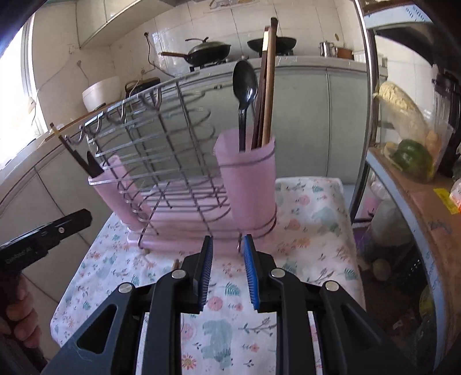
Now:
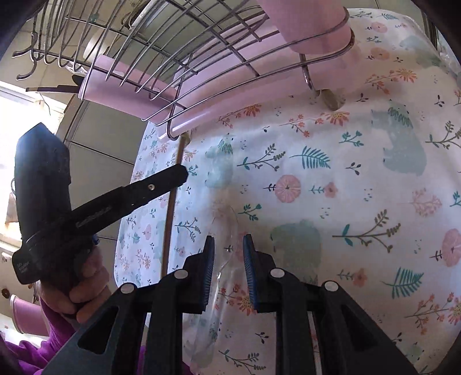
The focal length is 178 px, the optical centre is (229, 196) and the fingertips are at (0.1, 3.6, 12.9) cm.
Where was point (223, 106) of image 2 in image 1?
[184, 245]
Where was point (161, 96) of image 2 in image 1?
[141, 212]
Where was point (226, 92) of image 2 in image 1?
[187, 236]
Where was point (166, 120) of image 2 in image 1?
[139, 232]
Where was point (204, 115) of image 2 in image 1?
[169, 245]
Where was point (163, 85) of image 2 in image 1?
[146, 205]
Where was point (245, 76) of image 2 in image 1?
[202, 231]
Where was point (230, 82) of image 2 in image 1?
[191, 230]
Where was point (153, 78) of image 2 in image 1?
[143, 198]
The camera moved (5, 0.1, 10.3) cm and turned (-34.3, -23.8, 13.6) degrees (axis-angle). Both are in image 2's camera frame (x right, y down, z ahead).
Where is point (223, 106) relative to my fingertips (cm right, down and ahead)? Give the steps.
Same point in image 1: (184, 245)
Lens distortion: small
Corrected for the turn = (184, 245) rotated by (34.3, 23.8, -13.6) degrees = (260, 135)
Parallax in x = 260 - 223 = 37 px
Pixels from centre = 260 - 229 = 31 px
Depth = (focal length * move right - pixels from centre * move ahead) / parallax = (178 * 5 - 31 * 10.3) / 37 = (890 - 319.3) / 37 = 570.7 / 37 = 15.4 cm
Right of the camera ≈ -0.6 cm
Down from the camera ≈ -8.5 cm
Offset = (right, down, depth) - fingertips = (-0.6, -8.5, 15.4) - (0.1, 3.6, 12.9) = (-0.7, -12.1, 2.5) cm
Between the fingers? no
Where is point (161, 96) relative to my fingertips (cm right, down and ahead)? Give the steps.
Same point in image 1: (141, 212)
Lens distortion: too large to triangulate
Depth ≈ 18.5 cm
Right of the camera ≈ -8.5 cm
Down from the camera ≈ -12.5 cm
Offset = (right, down, depth) - fingertips = (-8.5, -12.5, 18.5) - (0.1, 3.6, 12.9) = (-8.6, -16.1, 5.6) cm
Between the fingers? no
